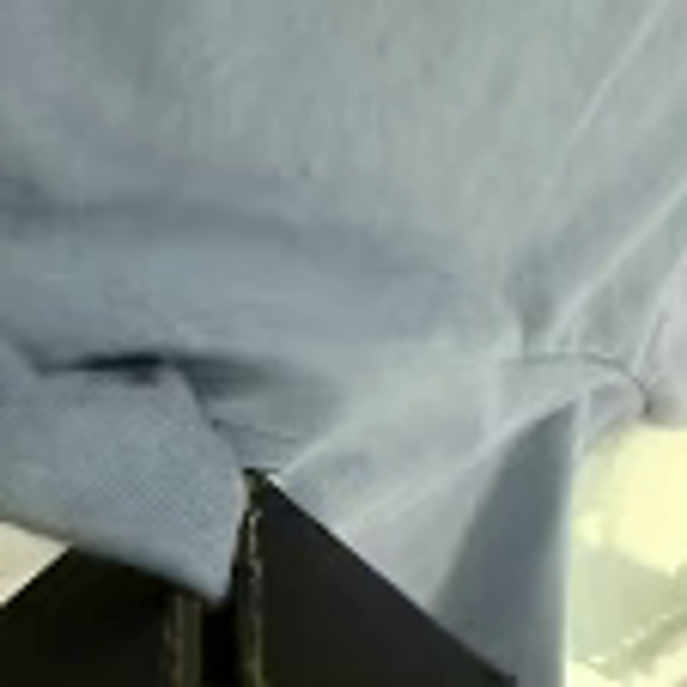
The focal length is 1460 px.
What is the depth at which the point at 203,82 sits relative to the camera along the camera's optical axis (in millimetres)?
164

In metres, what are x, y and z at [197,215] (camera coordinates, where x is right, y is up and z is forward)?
(-0.017, 0.015, 0.173)

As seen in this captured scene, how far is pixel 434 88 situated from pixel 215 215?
0.149 ft

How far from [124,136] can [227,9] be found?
0.019 m

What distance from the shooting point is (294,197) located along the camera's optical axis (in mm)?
190

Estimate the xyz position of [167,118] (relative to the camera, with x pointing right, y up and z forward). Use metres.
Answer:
(-0.020, 0.025, 0.162)

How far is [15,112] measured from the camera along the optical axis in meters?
0.137

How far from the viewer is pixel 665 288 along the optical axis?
30.2cm

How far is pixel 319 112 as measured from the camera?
186mm

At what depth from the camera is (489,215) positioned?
23.7 centimetres

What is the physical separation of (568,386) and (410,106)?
0.103 metres

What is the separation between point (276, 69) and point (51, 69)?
0.040m

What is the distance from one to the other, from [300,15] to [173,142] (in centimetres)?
2.3

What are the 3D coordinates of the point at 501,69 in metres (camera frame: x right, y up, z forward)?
(0.023, 0.041, 0.218)

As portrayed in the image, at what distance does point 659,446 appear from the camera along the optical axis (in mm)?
396

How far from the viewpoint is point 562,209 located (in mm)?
256

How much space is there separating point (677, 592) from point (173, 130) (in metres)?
0.380

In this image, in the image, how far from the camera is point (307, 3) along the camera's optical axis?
172mm
